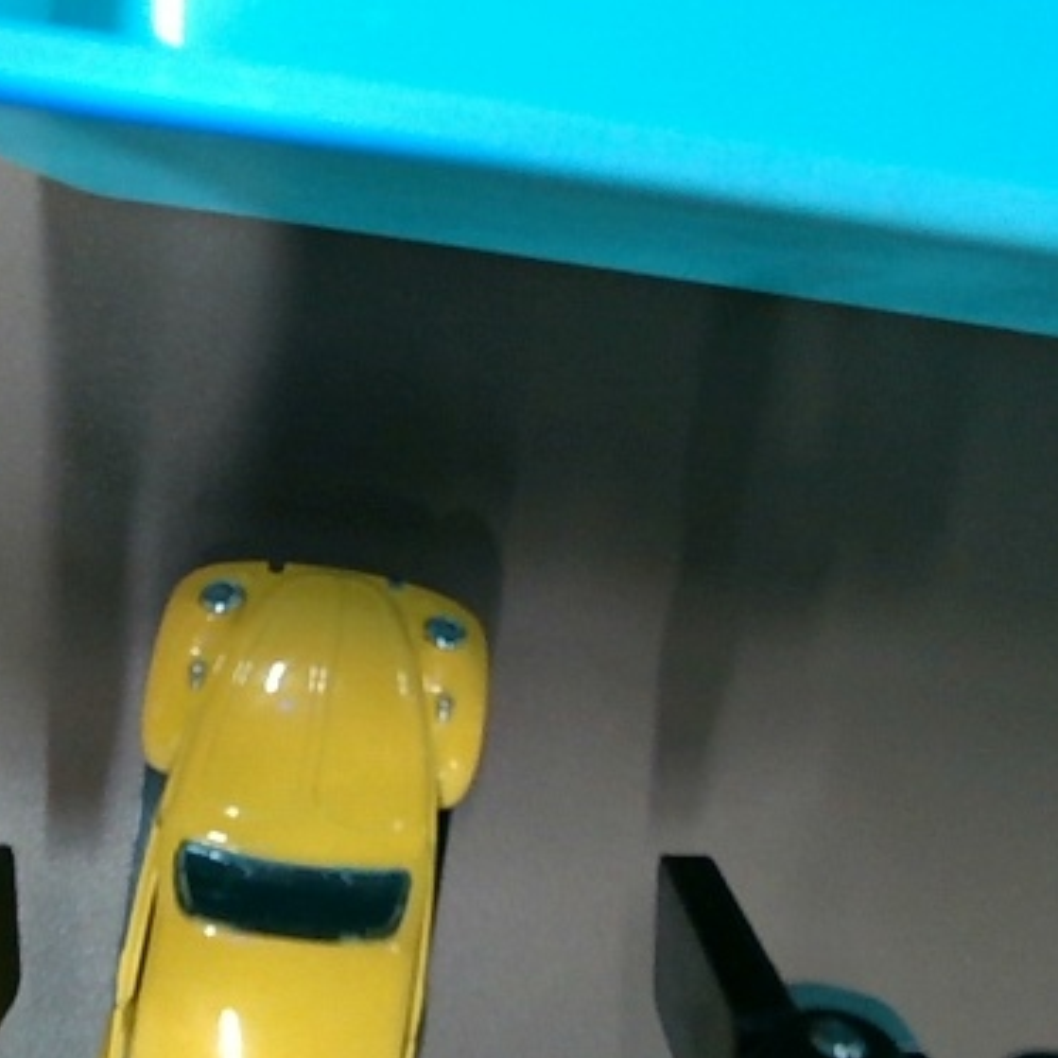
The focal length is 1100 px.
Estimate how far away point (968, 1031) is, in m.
0.20
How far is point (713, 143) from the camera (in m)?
0.08
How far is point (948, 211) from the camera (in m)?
0.08
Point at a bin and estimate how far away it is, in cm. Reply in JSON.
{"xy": [951, 55], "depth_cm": 18.9}
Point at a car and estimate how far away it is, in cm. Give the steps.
Position in the image: (313, 713)
Edge pixels: (146, 851), (435, 891)
Size in pixels = √((435 − 146)² + (891 − 851)²) = 292 px
Physical size ≈ 4.1 cm
Distance = focal length × physical size ÷ size in pixels = 1100 × 4.1 ÷ 292 = 15.4 cm
